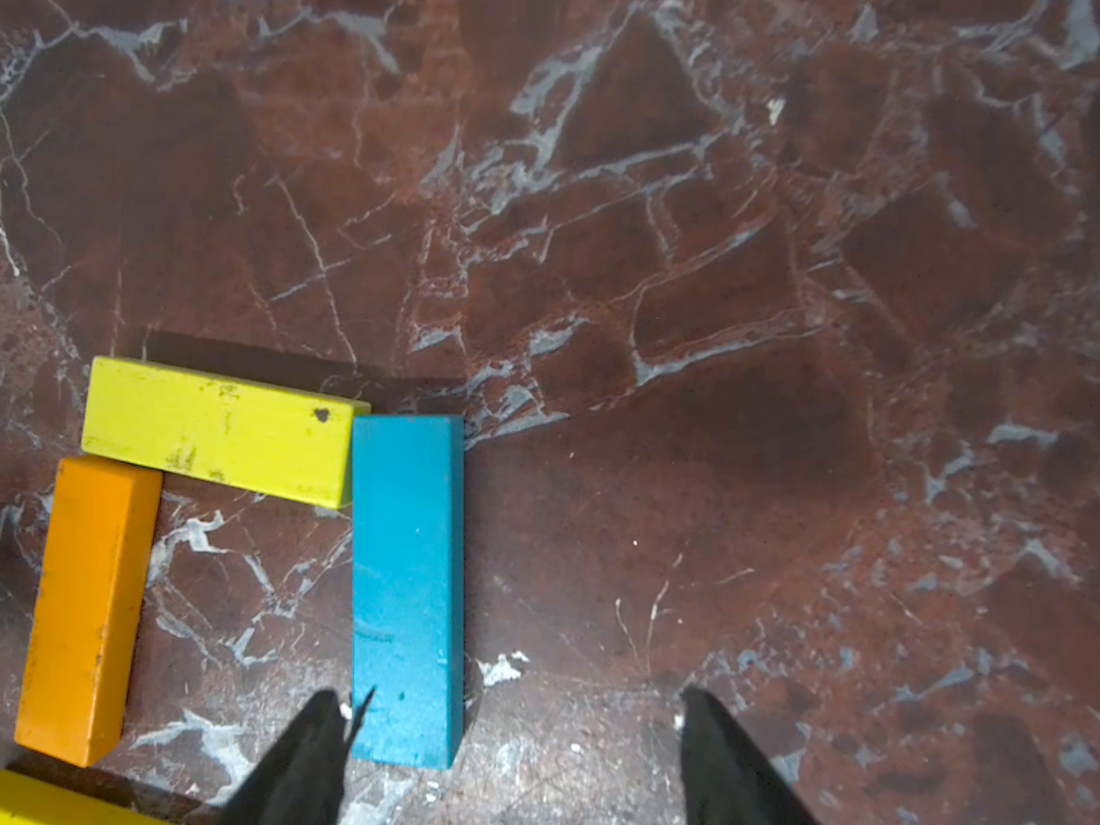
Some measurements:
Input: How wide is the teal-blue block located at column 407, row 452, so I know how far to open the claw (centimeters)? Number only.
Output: 3.1
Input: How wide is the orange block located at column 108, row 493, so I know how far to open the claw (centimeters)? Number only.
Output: 3.1
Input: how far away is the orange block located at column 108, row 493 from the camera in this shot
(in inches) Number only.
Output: 7.3
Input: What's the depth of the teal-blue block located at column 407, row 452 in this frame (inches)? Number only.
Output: 6.5
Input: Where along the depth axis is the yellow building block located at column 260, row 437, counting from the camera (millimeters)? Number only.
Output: 175
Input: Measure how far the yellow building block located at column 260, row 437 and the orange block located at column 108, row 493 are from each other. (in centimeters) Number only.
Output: 5.5
